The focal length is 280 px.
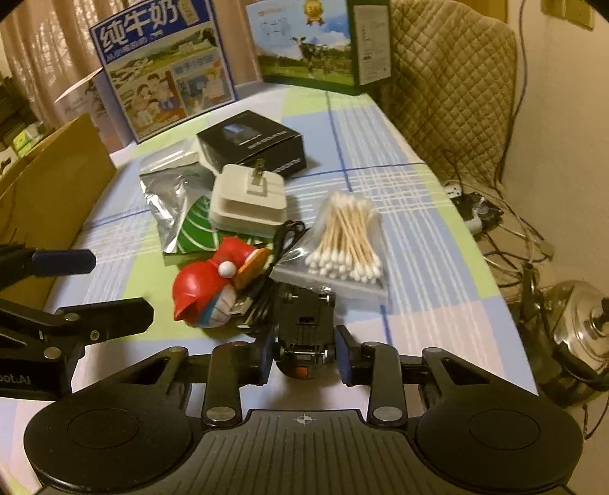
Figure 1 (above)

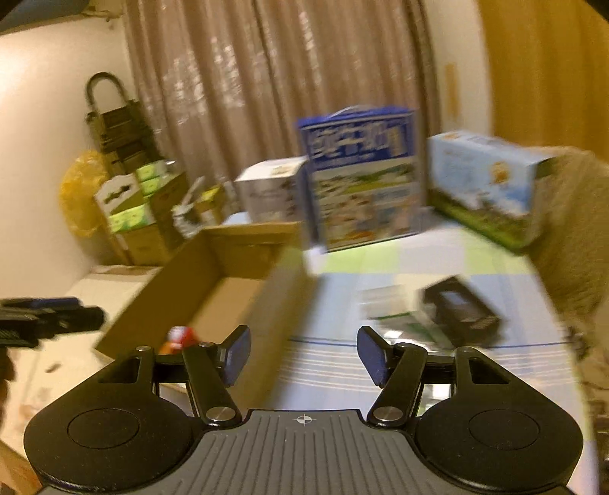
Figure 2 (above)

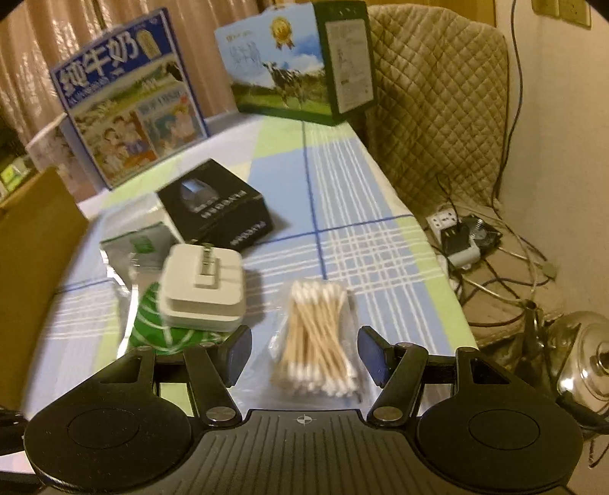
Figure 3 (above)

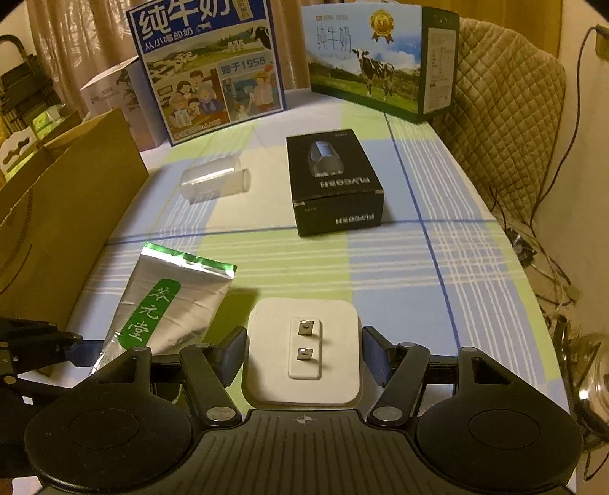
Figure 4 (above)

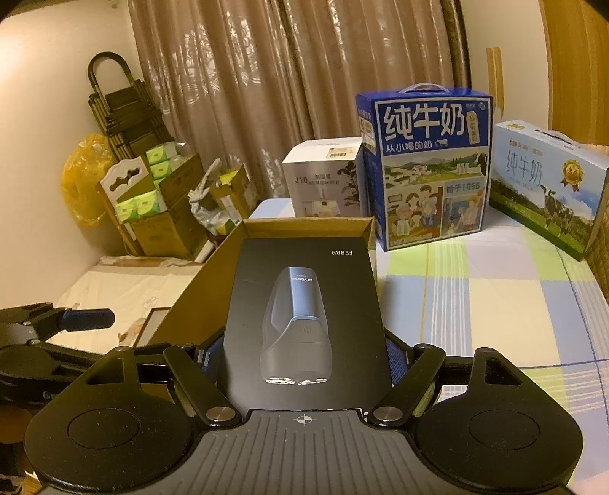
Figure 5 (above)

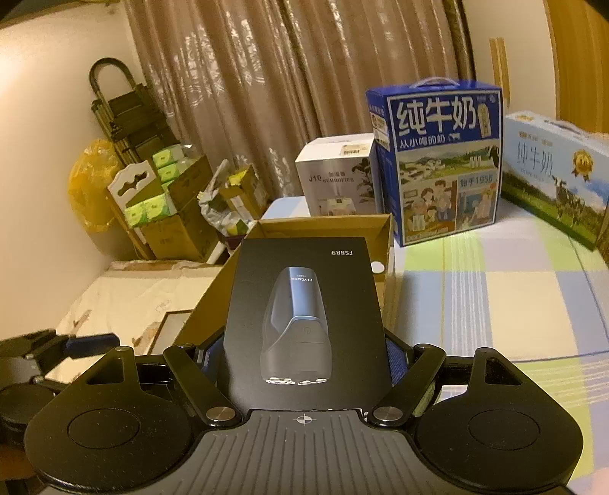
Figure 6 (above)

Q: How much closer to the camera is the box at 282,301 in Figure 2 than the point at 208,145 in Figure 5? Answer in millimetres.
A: 1226 mm
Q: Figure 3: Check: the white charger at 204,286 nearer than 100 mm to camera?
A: no
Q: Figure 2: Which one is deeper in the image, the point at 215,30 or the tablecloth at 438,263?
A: the point at 215,30
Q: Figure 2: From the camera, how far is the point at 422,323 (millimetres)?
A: approximately 395 mm
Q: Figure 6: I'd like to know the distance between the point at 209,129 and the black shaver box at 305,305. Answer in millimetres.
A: approximately 1786 mm
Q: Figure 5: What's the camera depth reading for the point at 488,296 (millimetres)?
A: approximately 384 mm
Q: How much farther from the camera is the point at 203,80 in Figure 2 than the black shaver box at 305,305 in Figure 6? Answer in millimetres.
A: 1282 mm
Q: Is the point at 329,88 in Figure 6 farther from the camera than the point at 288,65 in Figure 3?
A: yes
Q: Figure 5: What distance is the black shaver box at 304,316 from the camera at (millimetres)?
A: approximately 122 mm
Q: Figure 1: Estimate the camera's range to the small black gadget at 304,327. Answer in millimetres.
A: approximately 138 mm
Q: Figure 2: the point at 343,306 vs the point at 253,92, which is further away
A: the point at 253,92
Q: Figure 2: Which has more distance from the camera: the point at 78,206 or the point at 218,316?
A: the point at 78,206
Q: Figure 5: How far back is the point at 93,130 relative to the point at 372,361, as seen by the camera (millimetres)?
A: approximately 1105 mm
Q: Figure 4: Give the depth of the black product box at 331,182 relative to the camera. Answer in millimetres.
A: approximately 243 mm
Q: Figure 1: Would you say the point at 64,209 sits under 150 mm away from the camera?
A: no
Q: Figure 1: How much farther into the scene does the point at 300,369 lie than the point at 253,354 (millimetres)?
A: approximately 32 mm
